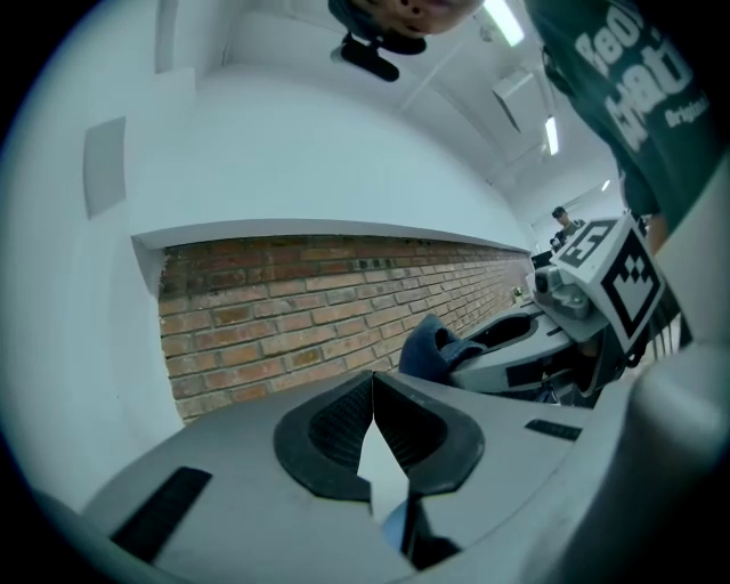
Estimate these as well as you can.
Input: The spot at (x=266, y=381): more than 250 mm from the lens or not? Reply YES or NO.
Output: YES.
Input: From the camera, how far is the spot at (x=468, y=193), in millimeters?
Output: 1406 mm.
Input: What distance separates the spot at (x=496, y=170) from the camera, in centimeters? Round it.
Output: 240 cm.
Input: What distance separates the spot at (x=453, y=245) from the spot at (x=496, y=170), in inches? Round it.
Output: 114 in.
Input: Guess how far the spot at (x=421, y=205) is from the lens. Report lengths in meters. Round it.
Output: 0.84 m.
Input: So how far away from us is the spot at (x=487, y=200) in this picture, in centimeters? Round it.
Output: 181 cm.
